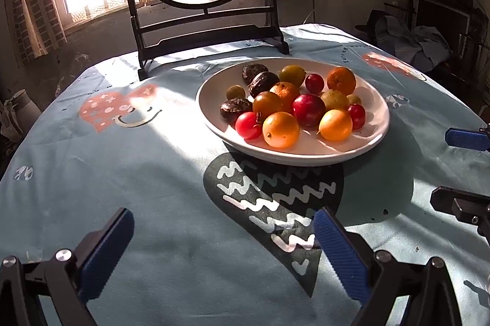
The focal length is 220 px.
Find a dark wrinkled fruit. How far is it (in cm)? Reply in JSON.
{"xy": [234, 107], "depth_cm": 26.5}
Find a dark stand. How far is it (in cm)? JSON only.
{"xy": [270, 33], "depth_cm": 52.2}
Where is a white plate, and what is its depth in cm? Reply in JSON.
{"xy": [214, 94], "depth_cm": 31.1}
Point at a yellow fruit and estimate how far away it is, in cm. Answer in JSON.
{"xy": [294, 74], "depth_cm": 31.2}
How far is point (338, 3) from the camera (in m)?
1.009
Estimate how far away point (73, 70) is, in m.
0.903
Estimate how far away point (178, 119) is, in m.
0.309
